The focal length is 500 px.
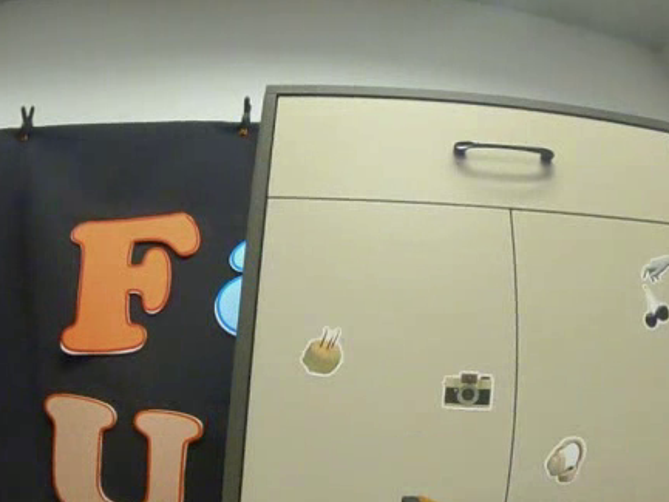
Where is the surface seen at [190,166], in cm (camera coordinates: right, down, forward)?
(-30.7, -21.3, 102.4)

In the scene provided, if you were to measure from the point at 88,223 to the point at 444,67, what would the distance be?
141.4cm

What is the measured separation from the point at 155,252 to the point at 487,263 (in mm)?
687

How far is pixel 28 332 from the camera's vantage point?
0.865 meters

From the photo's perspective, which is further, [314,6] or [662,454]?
[314,6]

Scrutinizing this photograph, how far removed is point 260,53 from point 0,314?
135.8 centimetres

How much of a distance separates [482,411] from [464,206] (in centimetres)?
23.8

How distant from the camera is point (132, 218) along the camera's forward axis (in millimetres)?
968

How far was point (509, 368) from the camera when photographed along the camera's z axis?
17.51 inches

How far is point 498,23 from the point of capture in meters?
1.807

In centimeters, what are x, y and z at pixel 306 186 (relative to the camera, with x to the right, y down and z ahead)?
(-2.9, -7.9, 52.3)

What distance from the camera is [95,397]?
83.9cm

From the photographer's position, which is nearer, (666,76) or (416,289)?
(416,289)

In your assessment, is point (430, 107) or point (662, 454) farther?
point (430, 107)

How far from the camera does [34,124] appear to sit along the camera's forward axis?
3.524ft

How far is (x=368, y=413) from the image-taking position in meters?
0.434

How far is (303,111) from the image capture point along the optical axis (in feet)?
1.848
